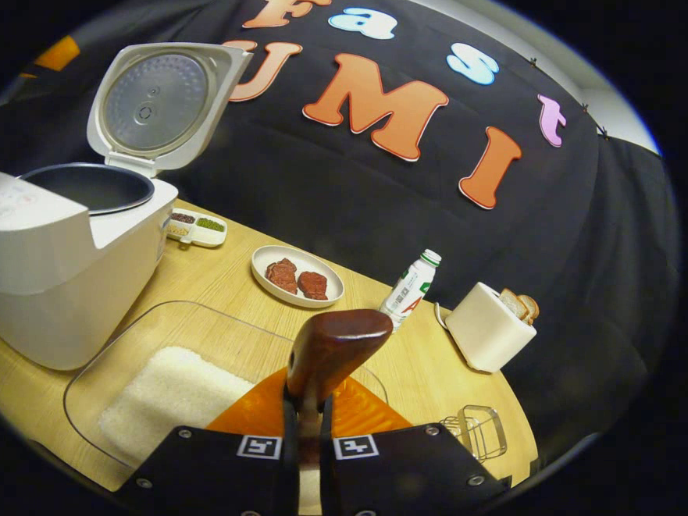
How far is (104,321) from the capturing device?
13.7cm

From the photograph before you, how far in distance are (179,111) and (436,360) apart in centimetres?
63.7

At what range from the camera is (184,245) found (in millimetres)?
433

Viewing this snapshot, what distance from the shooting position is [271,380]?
11.4 centimetres

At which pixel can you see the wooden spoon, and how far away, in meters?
(336, 346), 0.074 meters

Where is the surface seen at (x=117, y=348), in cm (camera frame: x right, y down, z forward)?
(-23.4, 11.2, 16.6)

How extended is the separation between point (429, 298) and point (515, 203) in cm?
49.8

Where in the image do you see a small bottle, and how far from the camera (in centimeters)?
(411, 285), 43.4 centimeters

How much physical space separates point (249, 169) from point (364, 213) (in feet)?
1.19

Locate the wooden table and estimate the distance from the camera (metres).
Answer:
[429,363], 0.422 metres

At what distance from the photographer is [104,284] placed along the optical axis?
0.13 m

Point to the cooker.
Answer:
(55, 254)

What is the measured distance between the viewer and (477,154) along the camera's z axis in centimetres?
64.1

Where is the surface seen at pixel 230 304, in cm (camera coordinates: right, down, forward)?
(-17.0, 8.2, 34.6)

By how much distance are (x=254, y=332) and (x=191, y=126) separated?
1.074ft

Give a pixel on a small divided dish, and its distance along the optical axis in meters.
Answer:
[197, 229], 0.485 meters

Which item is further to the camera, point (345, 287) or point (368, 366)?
point (345, 287)

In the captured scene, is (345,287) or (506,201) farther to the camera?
(506,201)

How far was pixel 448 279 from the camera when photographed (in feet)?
2.65

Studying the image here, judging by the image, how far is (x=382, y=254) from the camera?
2.508 ft

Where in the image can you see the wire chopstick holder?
(475,432)

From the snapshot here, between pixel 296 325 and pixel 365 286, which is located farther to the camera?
pixel 365 286

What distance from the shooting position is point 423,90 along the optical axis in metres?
0.56
